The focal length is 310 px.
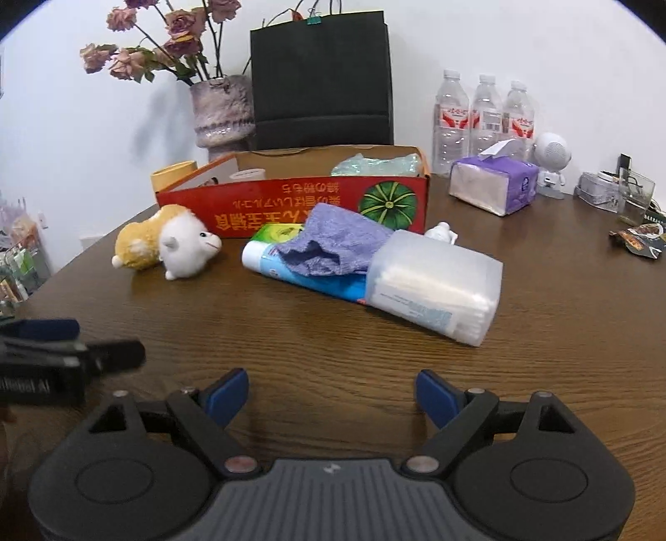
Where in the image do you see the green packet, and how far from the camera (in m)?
(277,233), 0.305 m

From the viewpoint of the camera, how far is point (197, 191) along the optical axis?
318 millimetres

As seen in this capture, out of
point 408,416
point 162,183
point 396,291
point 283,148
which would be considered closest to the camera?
point 408,416

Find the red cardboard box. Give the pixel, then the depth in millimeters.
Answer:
(290,203), 314 millimeters

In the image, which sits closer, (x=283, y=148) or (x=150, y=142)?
(x=283, y=148)

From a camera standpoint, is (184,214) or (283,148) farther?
(283,148)

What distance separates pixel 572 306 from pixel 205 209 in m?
0.399

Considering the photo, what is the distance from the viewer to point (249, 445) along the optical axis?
144mm

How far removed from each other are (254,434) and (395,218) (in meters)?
0.242

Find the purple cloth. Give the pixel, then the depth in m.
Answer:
(333, 245), 0.226 m

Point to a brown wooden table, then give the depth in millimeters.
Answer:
[541, 332], 195 millimeters

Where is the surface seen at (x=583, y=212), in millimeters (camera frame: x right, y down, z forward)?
(463, -160, 424)

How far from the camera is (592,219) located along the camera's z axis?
400mm

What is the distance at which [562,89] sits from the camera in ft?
1.324

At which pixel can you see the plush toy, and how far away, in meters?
(166, 245), 0.259 meters

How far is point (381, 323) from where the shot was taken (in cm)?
21.8

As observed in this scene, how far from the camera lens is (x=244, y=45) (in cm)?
49.1

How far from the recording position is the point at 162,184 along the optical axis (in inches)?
18.60

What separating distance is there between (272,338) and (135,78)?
0.653m

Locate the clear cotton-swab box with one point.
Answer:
(437,287)

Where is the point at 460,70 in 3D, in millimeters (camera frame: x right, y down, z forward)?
(248, -455, 456)

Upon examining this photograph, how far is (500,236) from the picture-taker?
328 millimetres

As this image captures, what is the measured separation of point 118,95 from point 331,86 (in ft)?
2.310
